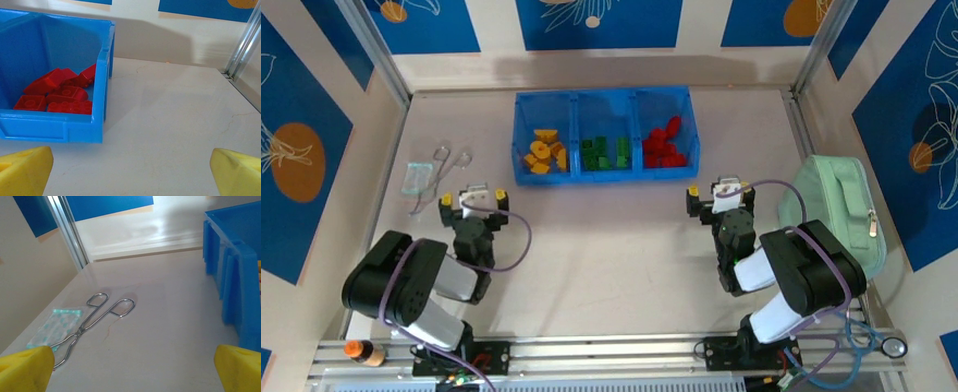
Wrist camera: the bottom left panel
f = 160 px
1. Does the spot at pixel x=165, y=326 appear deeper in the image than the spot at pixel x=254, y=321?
yes
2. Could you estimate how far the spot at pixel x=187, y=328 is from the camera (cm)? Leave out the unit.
22.8
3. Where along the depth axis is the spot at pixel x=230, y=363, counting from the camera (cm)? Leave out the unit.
7.9
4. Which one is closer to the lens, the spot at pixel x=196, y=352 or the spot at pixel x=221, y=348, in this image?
spot at pixel x=221, y=348
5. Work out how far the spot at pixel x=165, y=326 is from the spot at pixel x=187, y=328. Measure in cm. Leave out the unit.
3.1
